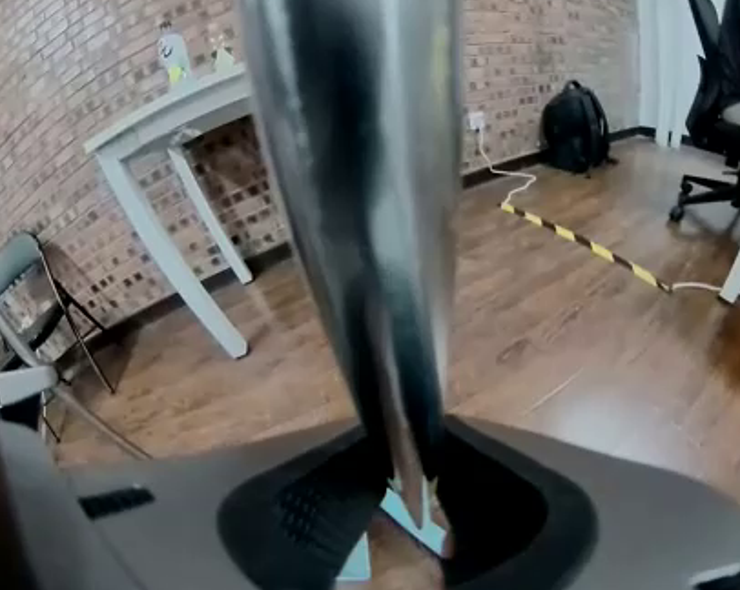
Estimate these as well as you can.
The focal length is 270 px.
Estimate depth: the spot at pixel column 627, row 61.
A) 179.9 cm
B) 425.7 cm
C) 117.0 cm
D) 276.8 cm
C

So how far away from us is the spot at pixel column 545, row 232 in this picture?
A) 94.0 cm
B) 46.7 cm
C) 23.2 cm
A

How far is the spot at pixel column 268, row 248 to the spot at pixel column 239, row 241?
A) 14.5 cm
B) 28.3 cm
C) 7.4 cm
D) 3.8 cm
A

